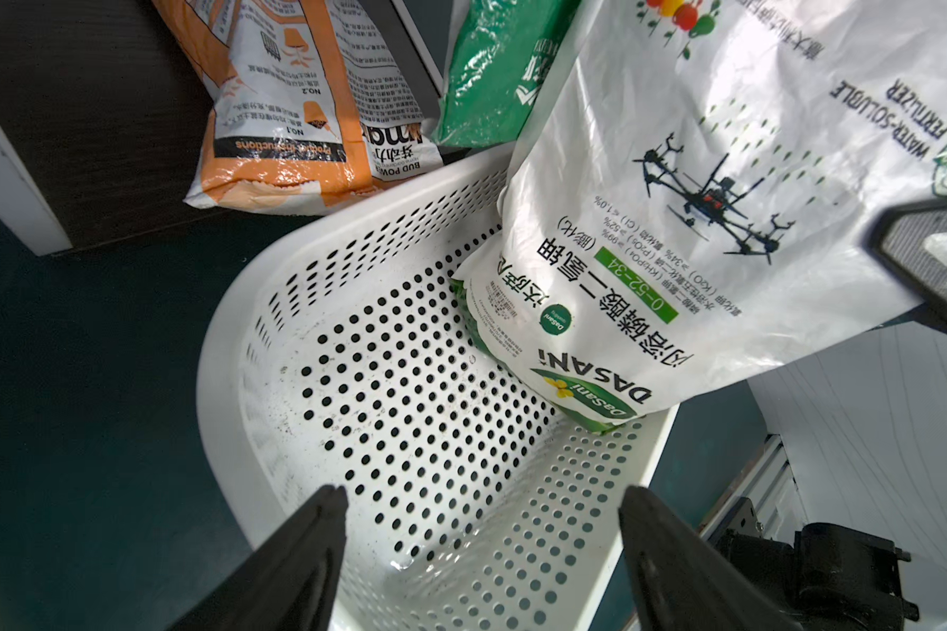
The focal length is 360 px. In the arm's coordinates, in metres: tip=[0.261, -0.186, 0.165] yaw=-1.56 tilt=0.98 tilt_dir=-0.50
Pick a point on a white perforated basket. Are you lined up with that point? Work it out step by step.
White perforated basket: pixel (351, 392)
Spot straight below the gripper: (335, 472)
Gap right in the picture ≈ 0.003 m
Gap up in the picture ≈ 0.044 m
Picture right, in the arm's axes = (cos(yaw), sin(yaw)) = (cos(-1.56), sin(-1.56)) = (0.011, -1.000)
Picture up, in the arm's axes = (-sin(yaw), cos(yaw)) = (1.000, 0.011)
Move = gap right * picture right + gap up * picture up = 0.003 * (0.011, -1.000) + 0.044 * (1.000, 0.011) = (0.044, -0.003) m
Target = tip + move = (0.261, -0.186) + (0.044, -0.003) = (0.305, -0.189) m
Length of the move = sqrt(0.044^2 + (-0.003)^2) = 0.044 m
Lined up (within 0.02 m)? 0.044 >= 0.02, so no
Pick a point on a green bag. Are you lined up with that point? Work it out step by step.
Green bag: pixel (513, 31)
Spot straight below the gripper: (335, 472)
Gap right in the picture ≈ 0.012 m
Gap up in the picture ≈ 0.174 m
Picture right, in the arm's axes = (cos(yaw), sin(yaw)) = (cos(-1.56), sin(-1.56)) = (0.011, -1.000)
Picture up, in the arm's axes = (-sin(yaw), cos(yaw)) = (1.000, 0.011)
Move = gap right * picture right + gap up * picture up = 0.012 * (0.011, -1.000) + 0.174 * (1.000, 0.011) = (0.174, -0.010) m
Target = tip + move = (0.261, -0.186) + (0.174, -0.010) = (0.435, -0.196) m
Length of the move = sqrt(0.174^2 + (-0.010)^2) = 0.174 m
Lined up (within 0.02 m)? 0.174 >= 0.02, so no
